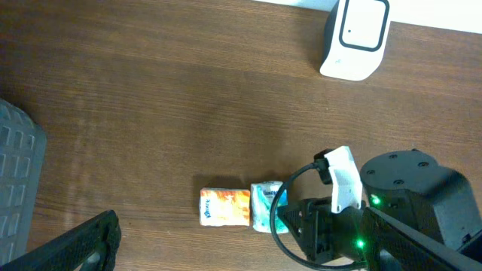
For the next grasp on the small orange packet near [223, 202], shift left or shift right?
left

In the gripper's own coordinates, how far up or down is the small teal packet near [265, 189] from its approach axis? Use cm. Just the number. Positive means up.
-16.3

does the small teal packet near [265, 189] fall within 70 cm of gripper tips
Yes.

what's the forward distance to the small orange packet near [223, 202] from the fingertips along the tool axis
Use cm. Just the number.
21.1

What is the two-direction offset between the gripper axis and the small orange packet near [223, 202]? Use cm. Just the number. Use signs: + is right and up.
-2.8, -17.5

